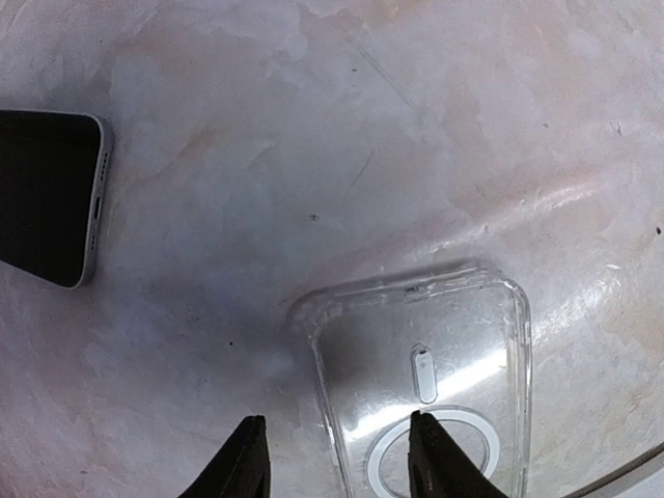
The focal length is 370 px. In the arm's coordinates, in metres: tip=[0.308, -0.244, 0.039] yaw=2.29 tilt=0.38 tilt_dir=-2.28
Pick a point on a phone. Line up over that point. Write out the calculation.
Phone: at (54, 153)
Where the gripper would land: (341, 384)
Offset right in the image ≈ -0.114 m
Offset up in the image ≈ 0.091 m
Image right, in the arm's axes = (cos(yaw), sin(yaw)) = (cos(2.29), sin(2.29)) = (-0.659, 0.752)
Image up, in the arm's axes = (-sin(yaw), cos(yaw)) = (-0.752, -0.659)
Move = offset right × image right + offset up × image up = -0.114 × (-0.659, 0.752) + 0.091 × (-0.752, -0.659) = (0.007, -0.146) m
New position = tip + move = (0.308, -0.244) + (0.007, -0.146) = (0.315, -0.390) m
Distance to move = √(0.007² + (-0.146)²) = 0.146 m
Lined up already (within 0.02 m)? 0.146 ≥ 0.02, so no
